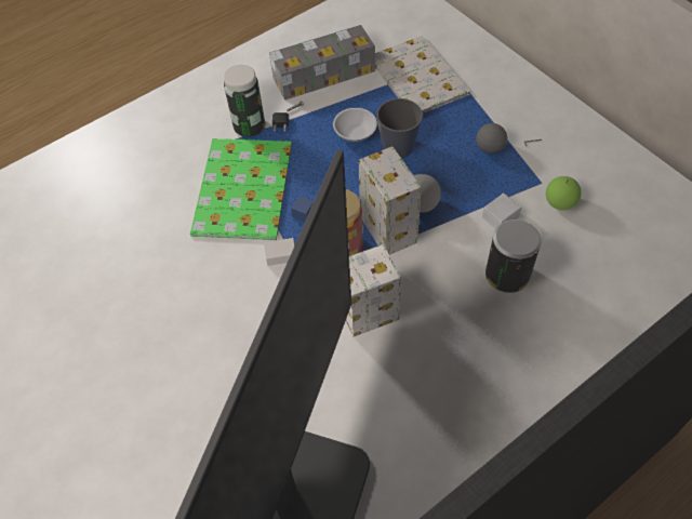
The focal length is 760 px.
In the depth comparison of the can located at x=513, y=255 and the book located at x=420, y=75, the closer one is the can.
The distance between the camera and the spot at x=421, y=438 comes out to 1.1m.
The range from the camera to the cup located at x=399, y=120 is 1.4m.
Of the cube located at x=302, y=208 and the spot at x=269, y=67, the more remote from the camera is the spot at x=269, y=67.
